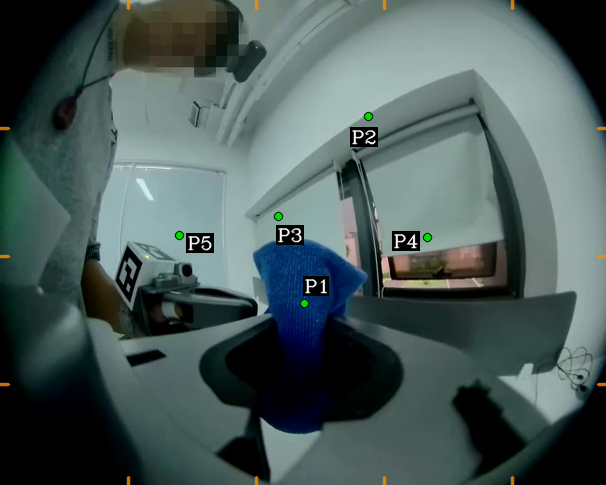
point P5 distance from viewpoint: 124.1 cm
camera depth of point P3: 133.8 cm
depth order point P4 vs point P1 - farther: point P4
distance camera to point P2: 48.7 cm
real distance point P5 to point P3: 110.5 cm
